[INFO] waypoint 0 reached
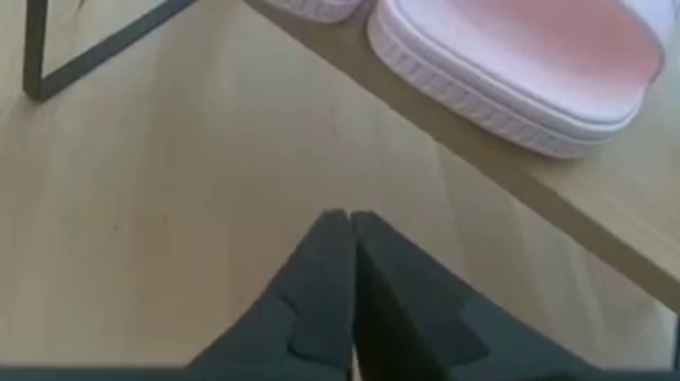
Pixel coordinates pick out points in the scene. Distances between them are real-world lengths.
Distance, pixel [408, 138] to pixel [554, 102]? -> roughly 23.2 centimetres
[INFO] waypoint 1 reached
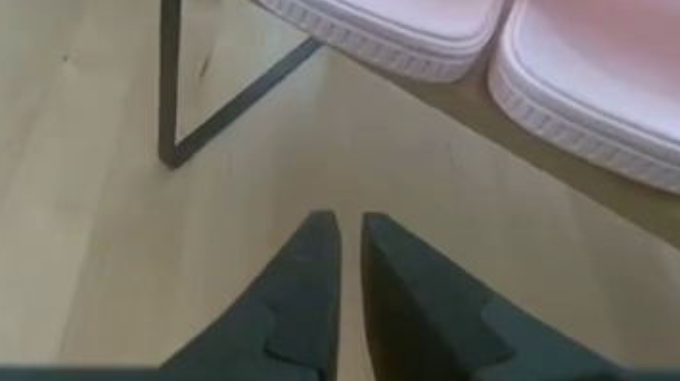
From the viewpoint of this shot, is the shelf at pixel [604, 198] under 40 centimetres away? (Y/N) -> Y
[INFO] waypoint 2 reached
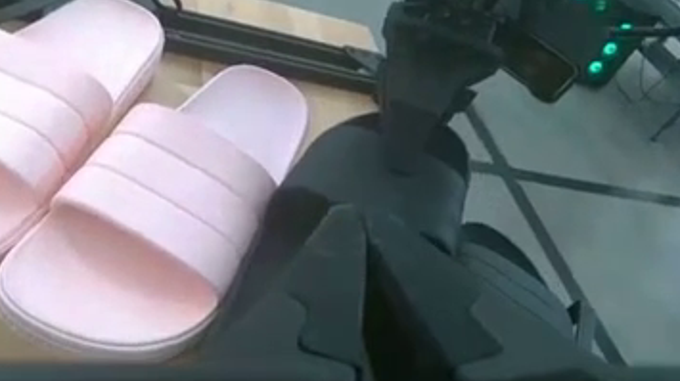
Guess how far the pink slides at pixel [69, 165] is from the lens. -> roughly 29.3 centimetres
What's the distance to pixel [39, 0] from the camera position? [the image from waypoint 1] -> roughly 40.1 centimetres
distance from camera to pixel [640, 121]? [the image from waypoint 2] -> roughly 359.7 centimetres
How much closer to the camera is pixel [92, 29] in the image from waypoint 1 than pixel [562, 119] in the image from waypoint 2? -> 280.5 centimetres
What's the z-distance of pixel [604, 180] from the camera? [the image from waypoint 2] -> roughly 290.4 centimetres
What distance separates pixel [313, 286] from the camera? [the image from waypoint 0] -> roughly 7.7 centimetres
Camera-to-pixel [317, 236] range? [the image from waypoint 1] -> roughly 9.4 centimetres
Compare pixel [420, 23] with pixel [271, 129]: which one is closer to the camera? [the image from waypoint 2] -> pixel [420, 23]
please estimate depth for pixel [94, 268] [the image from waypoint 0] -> roughly 27.8 centimetres
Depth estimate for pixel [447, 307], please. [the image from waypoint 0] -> roughly 7.3 centimetres
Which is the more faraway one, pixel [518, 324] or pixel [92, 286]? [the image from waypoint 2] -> pixel [92, 286]
